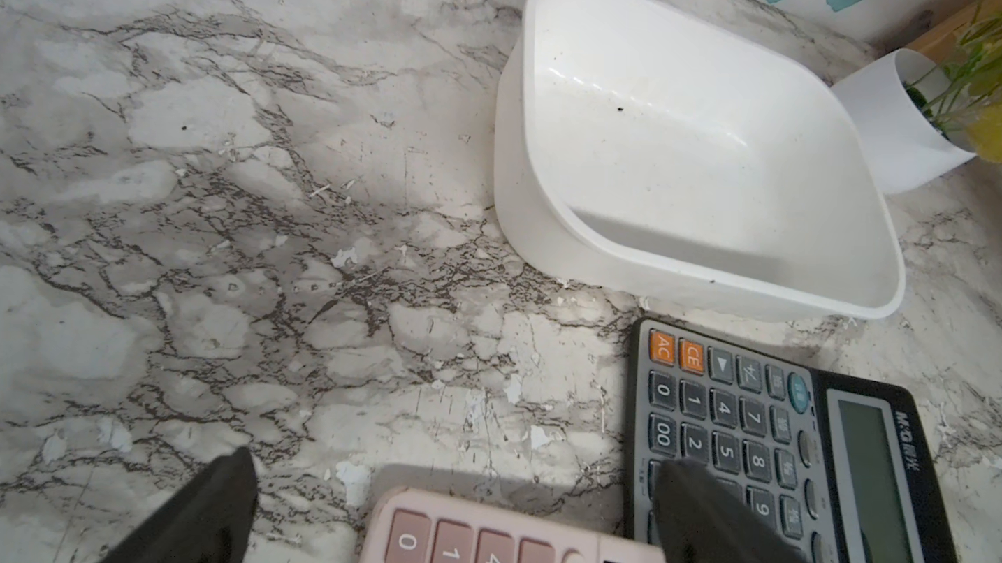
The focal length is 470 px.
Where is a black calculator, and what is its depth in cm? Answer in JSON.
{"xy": [812, 442], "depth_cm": 25.3}
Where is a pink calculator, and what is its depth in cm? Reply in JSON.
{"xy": [458, 561], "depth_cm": 18.3}
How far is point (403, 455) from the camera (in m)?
0.203
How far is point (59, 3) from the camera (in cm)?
22.4
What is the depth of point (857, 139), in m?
0.296
